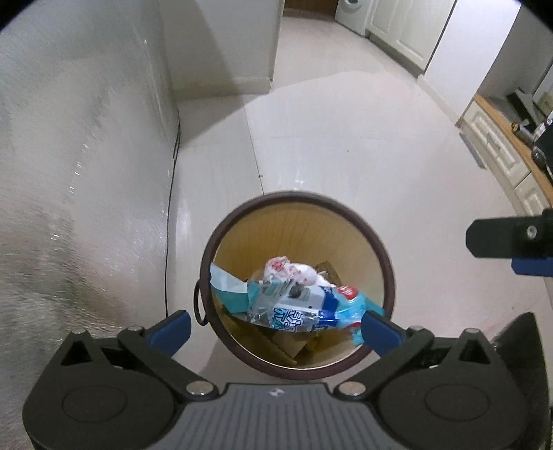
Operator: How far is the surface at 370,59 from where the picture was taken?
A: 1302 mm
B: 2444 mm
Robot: A
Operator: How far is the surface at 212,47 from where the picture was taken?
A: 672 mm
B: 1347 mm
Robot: A
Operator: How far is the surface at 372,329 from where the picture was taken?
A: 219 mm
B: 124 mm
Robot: B
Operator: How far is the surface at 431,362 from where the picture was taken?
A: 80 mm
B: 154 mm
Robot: A
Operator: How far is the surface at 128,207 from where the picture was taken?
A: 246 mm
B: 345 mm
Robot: B
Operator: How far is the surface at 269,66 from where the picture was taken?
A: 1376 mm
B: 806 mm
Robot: B
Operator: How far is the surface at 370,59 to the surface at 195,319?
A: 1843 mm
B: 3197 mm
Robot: A
